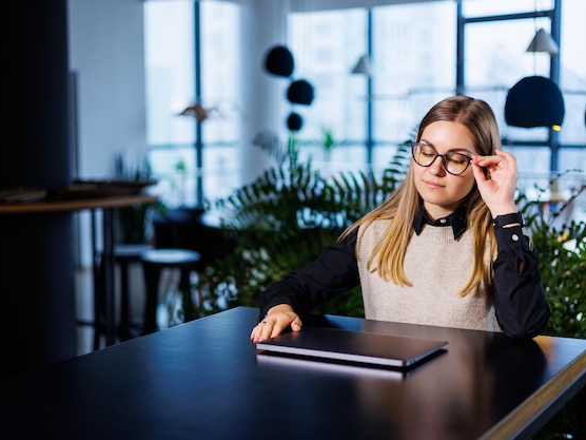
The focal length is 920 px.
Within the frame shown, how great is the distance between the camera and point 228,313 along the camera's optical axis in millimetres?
2219

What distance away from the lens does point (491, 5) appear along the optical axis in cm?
1009

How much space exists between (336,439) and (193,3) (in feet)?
35.5

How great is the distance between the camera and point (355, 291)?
3.26 metres

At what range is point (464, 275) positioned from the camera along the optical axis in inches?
87.1

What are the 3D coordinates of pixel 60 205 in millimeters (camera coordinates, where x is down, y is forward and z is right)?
(-71, 4466, -1118)

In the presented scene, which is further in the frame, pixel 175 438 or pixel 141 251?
pixel 141 251

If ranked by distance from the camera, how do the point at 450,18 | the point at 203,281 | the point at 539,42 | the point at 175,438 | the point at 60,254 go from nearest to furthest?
1. the point at 175,438
2. the point at 203,281
3. the point at 60,254
4. the point at 539,42
5. the point at 450,18

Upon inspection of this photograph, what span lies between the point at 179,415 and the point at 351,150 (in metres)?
10.5

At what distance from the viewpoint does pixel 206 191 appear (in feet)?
38.6

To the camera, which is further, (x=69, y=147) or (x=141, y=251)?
(x=141, y=251)

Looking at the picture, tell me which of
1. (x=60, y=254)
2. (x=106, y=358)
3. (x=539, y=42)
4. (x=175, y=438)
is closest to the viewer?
(x=175, y=438)

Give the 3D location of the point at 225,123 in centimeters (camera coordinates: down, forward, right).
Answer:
(-125, 1210, -89)

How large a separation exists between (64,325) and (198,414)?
12.6 feet

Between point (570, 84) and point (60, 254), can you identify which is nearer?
point (60, 254)

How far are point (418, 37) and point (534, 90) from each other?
25.3 ft

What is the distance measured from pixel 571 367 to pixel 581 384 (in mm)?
100

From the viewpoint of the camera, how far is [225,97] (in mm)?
11952

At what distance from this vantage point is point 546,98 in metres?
3.48

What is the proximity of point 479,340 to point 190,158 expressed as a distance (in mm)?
9974

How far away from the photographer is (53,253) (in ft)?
16.0

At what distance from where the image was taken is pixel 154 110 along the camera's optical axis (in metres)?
11.3

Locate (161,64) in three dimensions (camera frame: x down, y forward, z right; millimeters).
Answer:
(-1893, 11322, -1603)
